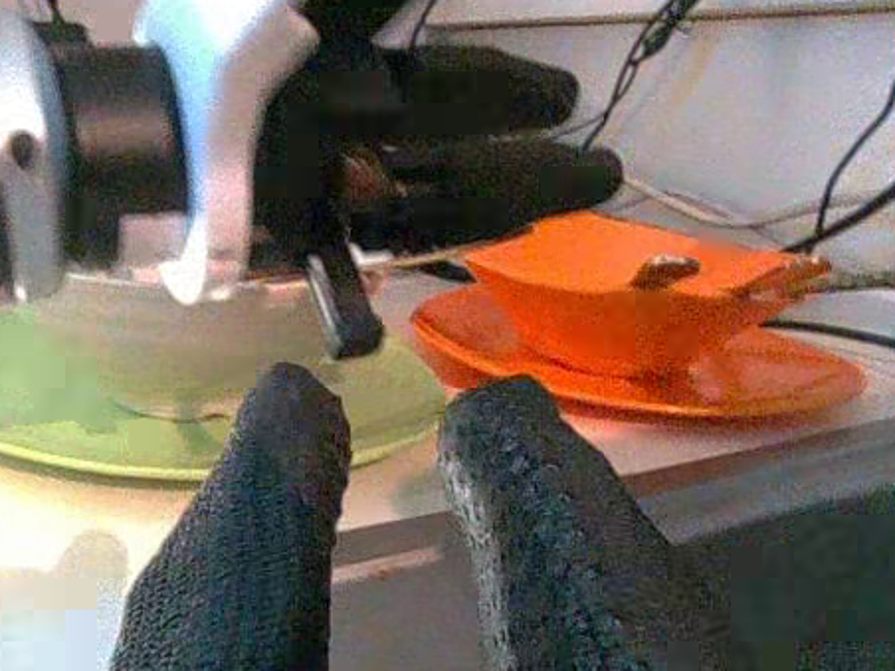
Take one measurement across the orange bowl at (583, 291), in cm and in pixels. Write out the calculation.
Physical span ≈ 13.3 cm
Edge pixels: (468, 267), (751, 326)
Apparent span = √((751 - 468)² + (326 - 267)²) = 289 px
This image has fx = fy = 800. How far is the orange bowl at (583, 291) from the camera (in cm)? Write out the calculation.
Distance from the camera = focal length · physical span / apparent span = 800 · 13.3 / 289 = 36.8 cm
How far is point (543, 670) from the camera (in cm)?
6.5
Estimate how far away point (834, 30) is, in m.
0.506
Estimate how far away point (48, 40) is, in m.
0.156
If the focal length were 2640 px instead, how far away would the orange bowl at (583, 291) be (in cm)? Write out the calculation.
Distance from the camera = focal length · physical span / apparent span = 2640 · 13.3 / 289 = 121.5 cm
